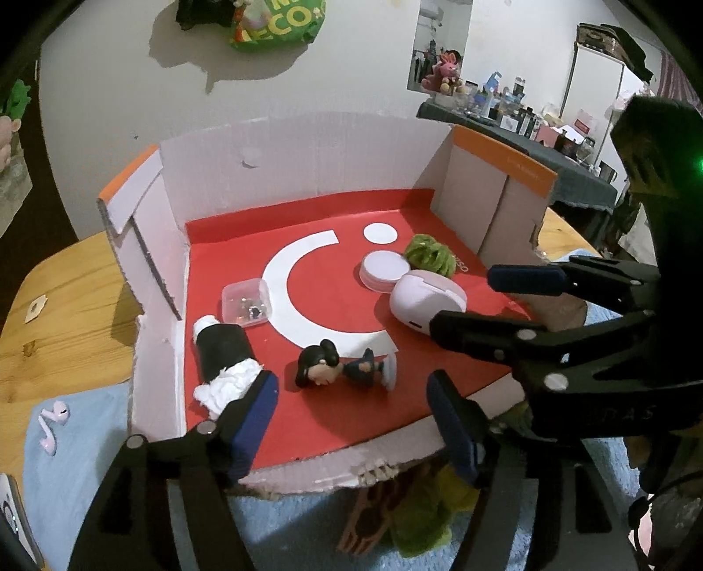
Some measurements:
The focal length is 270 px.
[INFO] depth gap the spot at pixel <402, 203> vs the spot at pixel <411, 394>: 127 mm
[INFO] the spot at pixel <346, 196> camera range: 248 mm
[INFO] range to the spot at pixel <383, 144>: 221 mm
